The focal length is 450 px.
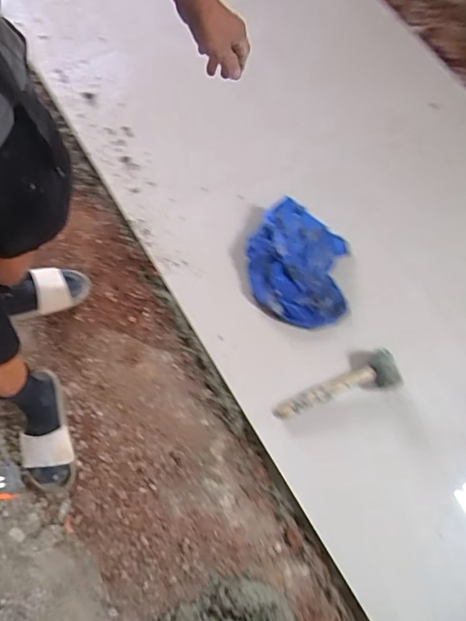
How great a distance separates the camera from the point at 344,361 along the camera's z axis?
46.11 inches

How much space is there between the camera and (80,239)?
118.0 centimetres

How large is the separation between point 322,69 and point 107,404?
1.430m

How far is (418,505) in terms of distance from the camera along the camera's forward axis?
3.511ft

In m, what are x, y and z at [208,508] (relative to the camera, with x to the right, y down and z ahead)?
(-0.062, 0.447, 1.006)

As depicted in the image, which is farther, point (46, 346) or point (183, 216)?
point (183, 216)

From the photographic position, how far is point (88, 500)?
37.87 inches

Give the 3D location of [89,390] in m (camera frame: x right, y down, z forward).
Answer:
(-0.352, 0.196, 1.050)

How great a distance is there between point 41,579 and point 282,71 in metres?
1.796

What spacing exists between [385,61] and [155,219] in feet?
3.479

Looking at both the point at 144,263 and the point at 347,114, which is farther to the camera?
the point at 347,114

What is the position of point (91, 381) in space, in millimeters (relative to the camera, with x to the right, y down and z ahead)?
(-351, 174, 1058)

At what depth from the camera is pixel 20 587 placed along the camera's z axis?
0.872m

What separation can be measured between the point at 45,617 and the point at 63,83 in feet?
4.581

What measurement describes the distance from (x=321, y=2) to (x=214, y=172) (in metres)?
0.923

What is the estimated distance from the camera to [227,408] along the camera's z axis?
43.15 inches

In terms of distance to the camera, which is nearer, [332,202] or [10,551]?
[10,551]

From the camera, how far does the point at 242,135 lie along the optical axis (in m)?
1.564

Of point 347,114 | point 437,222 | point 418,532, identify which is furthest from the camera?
point 347,114

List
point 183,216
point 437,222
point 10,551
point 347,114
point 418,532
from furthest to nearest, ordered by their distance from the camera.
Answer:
point 347,114 > point 437,222 > point 183,216 > point 418,532 > point 10,551

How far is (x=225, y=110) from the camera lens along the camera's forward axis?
1589 mm

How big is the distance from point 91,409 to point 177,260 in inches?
17.32

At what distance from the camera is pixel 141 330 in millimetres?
1142
